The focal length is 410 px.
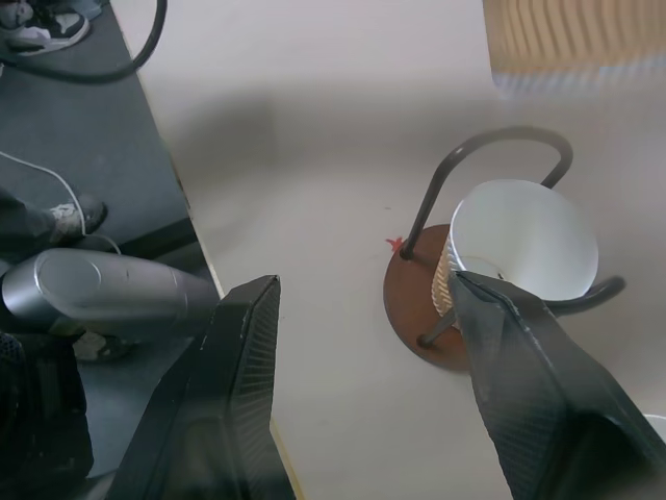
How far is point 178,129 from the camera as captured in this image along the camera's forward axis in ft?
1.167

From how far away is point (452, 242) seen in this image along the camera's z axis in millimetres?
217

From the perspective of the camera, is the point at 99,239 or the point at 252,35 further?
the point at 99,239

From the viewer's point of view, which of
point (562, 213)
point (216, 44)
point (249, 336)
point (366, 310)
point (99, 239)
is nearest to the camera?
point (249, 336)

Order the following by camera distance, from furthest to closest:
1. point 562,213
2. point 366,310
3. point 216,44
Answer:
point 216,44
point 366,310
point 562,213

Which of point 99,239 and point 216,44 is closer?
point 216,44

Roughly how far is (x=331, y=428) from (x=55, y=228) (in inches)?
40.24

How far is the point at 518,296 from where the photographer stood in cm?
7.7

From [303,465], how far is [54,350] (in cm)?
28.5

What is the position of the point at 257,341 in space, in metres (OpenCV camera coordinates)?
(-0.013, 0.017, 0.074)

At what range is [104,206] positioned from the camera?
115.2 centimetres

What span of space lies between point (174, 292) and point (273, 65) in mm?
294

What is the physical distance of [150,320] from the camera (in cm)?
48.3

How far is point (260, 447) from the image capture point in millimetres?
71

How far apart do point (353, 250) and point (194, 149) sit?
16.2 cm

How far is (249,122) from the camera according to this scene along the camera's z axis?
359mm

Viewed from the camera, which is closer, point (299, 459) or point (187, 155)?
point (299, 459)

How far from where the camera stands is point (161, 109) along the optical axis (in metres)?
0.365

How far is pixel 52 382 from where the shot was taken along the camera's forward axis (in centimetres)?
37.3

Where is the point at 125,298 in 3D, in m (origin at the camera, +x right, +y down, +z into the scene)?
(-0.217, 0.052, 0.439)

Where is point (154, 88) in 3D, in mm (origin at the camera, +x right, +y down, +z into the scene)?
(-160, -149, 375)

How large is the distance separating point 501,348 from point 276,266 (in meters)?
0.243

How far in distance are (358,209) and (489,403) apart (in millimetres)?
249
